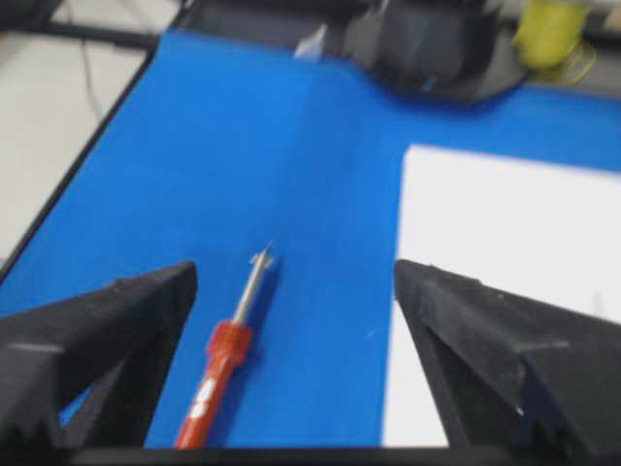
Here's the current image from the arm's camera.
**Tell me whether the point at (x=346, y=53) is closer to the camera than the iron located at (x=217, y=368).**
no

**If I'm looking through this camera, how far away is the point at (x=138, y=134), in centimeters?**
The point at (x=138, y=134) sits about 60.6 cm away.

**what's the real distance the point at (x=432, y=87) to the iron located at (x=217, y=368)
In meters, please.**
Looks like 0.371 m.

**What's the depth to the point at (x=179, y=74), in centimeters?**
Looks like 68.7 cm.

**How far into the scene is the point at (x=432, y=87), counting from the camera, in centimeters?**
The depth is 62.5 cm.

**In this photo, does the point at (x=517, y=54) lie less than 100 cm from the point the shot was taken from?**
yes

